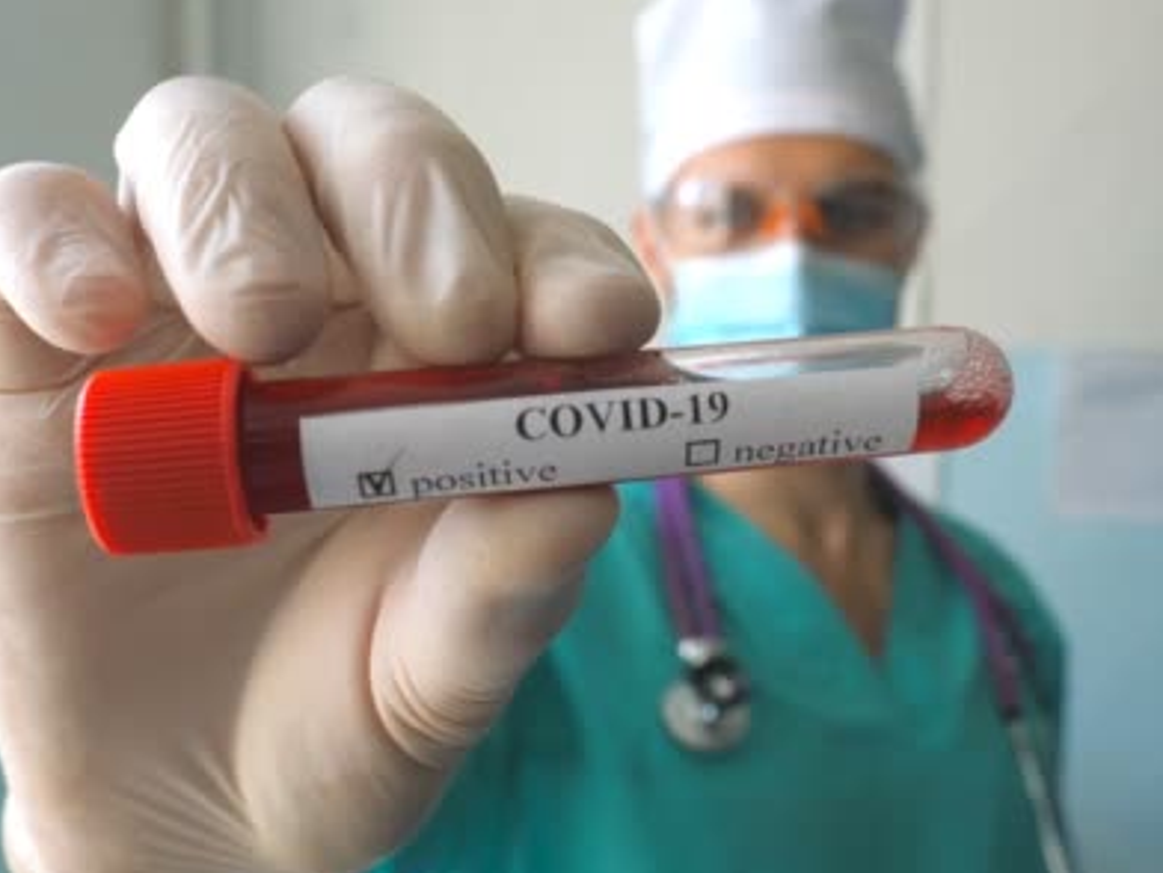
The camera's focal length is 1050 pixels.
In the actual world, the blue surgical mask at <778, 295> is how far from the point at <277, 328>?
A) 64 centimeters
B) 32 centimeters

B

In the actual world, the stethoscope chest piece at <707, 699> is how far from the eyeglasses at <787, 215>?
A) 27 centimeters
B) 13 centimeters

A

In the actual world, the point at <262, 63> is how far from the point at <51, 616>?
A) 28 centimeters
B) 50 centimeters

A

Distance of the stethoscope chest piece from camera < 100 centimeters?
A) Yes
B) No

A

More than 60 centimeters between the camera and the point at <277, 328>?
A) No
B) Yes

A

